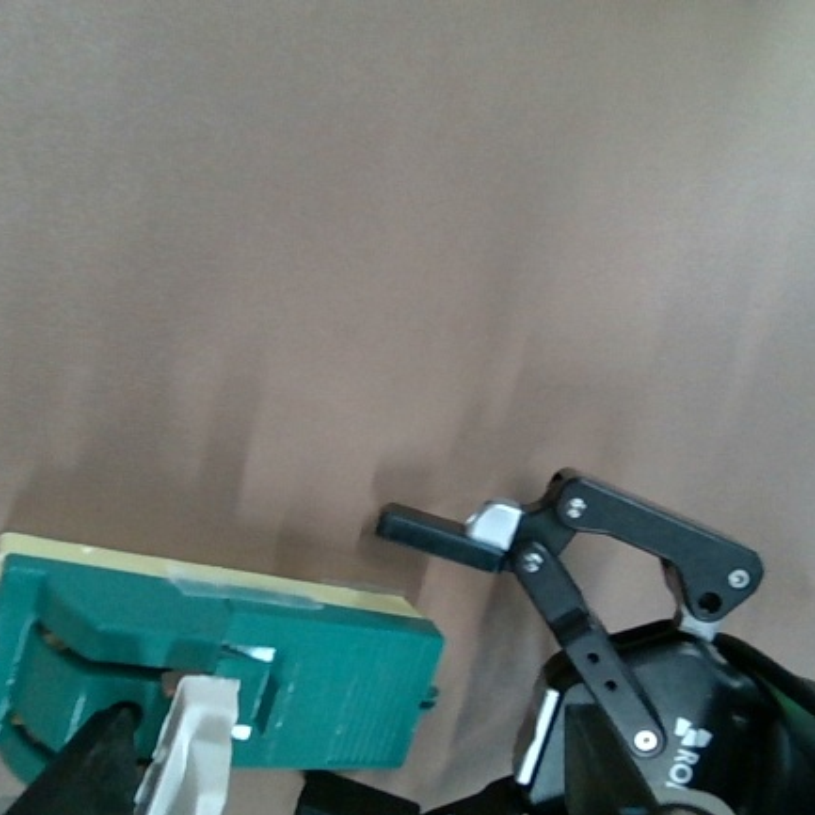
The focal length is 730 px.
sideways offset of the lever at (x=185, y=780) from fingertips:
Left by 3.0 cm.
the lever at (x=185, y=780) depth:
13.8 cm.
